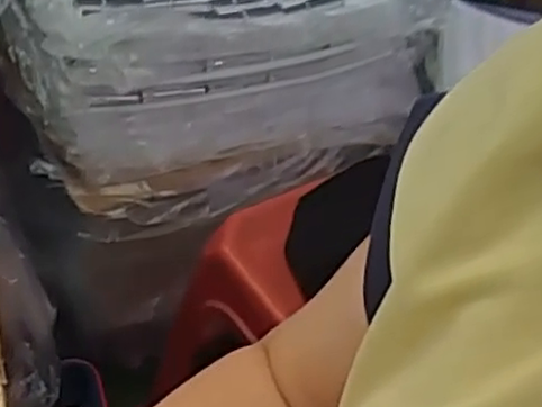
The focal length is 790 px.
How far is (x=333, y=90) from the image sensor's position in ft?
3.322

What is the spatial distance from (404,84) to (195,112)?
29.2 cm

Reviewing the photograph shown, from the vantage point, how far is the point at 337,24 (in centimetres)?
95.5

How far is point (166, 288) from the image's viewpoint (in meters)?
1.077

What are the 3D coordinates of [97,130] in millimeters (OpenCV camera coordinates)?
(-195, -82, 873)

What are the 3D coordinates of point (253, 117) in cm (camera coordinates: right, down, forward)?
(-2.4, -10.3, 97.7)

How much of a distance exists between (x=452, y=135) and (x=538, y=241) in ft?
0.181

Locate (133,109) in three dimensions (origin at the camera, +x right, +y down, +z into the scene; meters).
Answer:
(-0.157, -0.106, 0.889)

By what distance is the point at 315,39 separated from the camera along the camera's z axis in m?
0.959

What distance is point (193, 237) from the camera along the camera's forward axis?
1012 millimetres

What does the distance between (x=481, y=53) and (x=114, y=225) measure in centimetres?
55.2

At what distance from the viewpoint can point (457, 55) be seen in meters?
1.094

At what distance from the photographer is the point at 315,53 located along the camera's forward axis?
97.1 cm

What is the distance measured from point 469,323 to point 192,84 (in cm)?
69.8

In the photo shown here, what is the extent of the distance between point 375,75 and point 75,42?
407 millimetres

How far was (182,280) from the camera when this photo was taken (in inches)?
42.49

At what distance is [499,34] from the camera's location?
1137 mm
